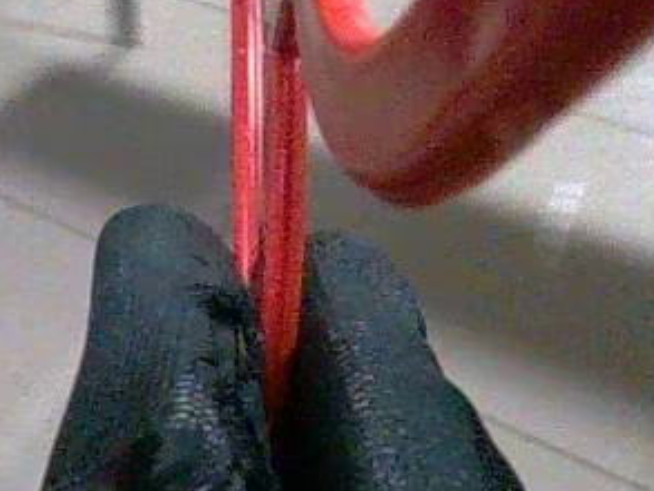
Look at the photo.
which nearer the point at x=268, y=322 or the point at x=639, y=445: The point at x=268, y=322
the point at x=402, y=114 distance from viewpoint: 59 mm
the point at x=501, y=489 z-depth: 65 mm
the point at x=195, y=335 distance from viewpoint: 68 mm
camera range to the point at x=150, y=387: 62 mm
true distance the point at x=639, y=445 to the point at x=501, y=489: 976 mm
lens-to-point at x=186, y=230 distance: 81 mm
est. distance the point at x=186, y=230 to the point at x=150, y=387: 21 mm
